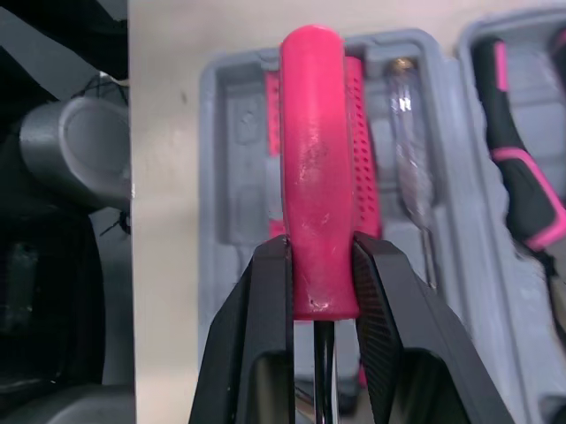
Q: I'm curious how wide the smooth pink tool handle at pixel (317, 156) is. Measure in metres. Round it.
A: About 0.02 m.
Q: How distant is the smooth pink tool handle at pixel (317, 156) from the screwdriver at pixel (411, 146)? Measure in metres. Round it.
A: About 0.09 m.
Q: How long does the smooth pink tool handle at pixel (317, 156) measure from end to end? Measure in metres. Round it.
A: About 0.08 m.
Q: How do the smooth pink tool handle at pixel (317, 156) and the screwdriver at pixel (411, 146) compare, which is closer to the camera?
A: The smooth pink tool handle.
